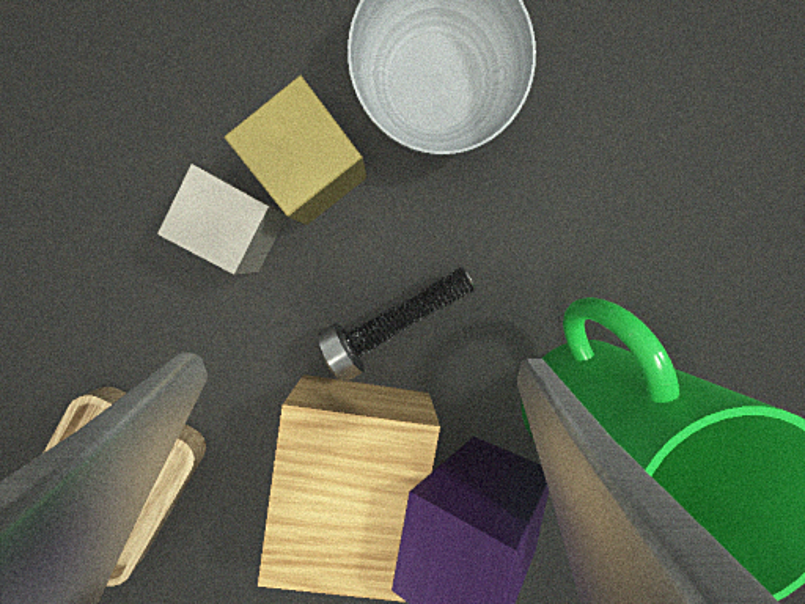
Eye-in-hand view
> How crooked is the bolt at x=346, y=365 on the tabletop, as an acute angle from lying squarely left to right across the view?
30 deg
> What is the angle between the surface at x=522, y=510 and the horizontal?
89 deg
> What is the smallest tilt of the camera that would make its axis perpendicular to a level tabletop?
7 deg
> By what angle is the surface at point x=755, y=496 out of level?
90 deg
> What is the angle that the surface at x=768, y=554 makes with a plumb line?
0 deg
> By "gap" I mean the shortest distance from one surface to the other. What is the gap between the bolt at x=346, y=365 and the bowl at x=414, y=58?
55 mm
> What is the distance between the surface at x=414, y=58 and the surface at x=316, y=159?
86 mm
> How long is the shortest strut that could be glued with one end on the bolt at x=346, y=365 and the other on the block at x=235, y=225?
47 mm
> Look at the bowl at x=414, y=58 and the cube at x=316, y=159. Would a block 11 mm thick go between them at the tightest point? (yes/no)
Yes
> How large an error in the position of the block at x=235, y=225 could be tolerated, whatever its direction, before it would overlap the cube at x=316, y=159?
5 mm
